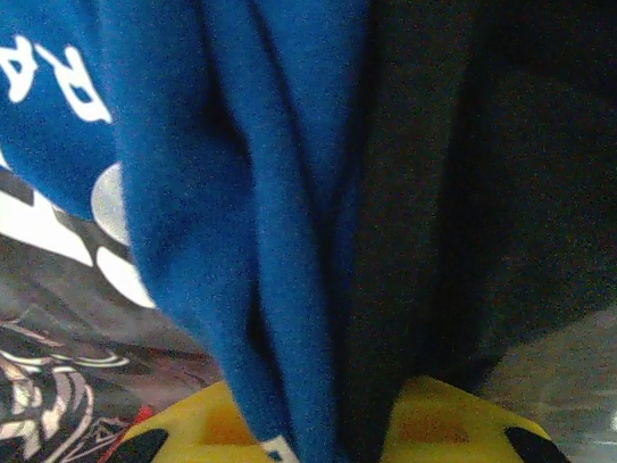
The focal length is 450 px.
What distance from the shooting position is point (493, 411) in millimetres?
68

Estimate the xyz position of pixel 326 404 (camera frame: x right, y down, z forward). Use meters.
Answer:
(0.002, 0.022, 0.058)

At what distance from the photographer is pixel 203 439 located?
0.210 feet

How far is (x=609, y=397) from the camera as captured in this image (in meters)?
0.074

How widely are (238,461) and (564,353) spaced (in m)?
0.058

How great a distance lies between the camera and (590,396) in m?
0.076

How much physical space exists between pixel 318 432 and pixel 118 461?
0.026 metres

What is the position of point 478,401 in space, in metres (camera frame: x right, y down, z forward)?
(0.027, 0.027, 0.071)

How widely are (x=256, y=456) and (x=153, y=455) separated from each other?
0.52 inches

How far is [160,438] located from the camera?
64mm

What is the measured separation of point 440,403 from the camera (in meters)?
0.071

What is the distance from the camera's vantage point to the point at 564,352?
0.078 m

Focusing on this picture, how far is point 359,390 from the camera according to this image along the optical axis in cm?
6.2

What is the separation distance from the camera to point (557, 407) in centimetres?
8.0

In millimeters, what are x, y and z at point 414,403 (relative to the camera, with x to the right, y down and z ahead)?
(17, 27, 71)
